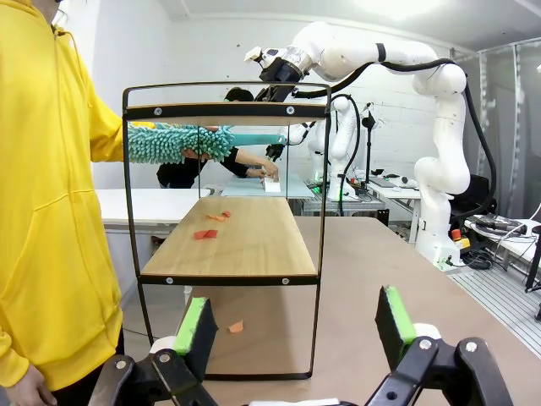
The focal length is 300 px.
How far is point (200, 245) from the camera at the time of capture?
0.397m

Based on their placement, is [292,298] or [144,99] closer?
[292,298]

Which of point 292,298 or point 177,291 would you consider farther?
point 177,291

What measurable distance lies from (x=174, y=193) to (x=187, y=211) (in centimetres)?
38.0

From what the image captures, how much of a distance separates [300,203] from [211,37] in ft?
8.246

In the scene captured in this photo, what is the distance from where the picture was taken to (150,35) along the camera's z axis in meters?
2.413

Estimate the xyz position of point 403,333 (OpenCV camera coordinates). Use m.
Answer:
(0.048, 0.044, 0.104)

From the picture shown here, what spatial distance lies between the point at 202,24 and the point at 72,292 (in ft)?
12.187

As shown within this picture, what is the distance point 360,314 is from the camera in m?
0.524

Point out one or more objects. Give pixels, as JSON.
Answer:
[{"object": "thin black cable", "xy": [413, 68]}]

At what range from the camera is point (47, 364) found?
32.0 centimetres

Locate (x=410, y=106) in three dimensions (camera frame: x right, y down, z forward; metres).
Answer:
(1.764, -1.487, 3.595)

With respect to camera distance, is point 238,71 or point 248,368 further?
point 238,71

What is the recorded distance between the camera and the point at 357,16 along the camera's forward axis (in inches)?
119.41

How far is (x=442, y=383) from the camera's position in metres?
0.089

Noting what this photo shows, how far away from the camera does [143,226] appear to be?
997 millimetres

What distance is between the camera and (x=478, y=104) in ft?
9.654

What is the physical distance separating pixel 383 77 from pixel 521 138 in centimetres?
188.7
